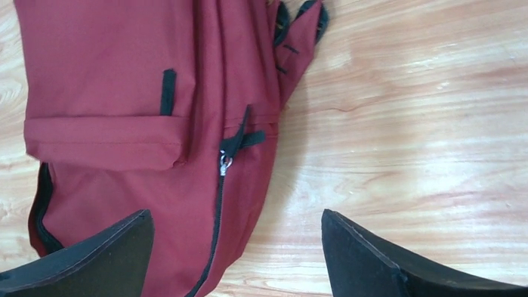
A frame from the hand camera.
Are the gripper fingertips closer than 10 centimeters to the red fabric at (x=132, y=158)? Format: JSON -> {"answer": false}
